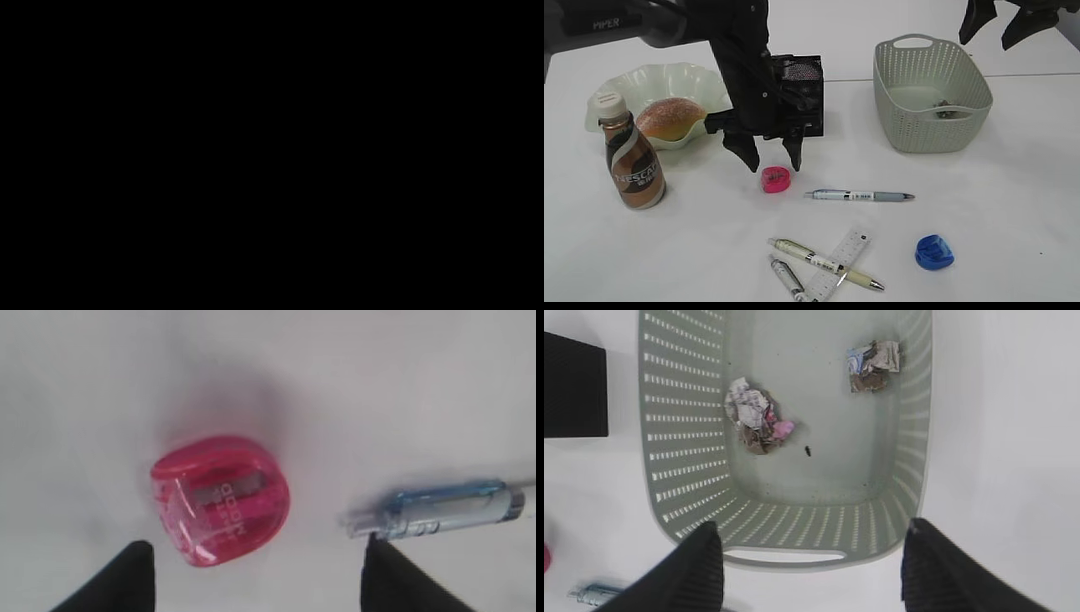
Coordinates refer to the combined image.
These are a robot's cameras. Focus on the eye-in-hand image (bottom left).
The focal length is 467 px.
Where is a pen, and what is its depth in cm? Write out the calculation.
Location: (449, 509)
Edge pixels: (445, 484), (451, 529)
Size in pixels = √((451 − 445)² + (529 − 484)²) = 45 px
Actual size ≈ 1.5 cm
Depth = focal length × actual size ÷ size in pixels = 467 × 1.5 ÷ 45 = 15.6 cm
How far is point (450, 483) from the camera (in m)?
0.17
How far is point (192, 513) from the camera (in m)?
0.14
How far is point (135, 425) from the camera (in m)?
0.14
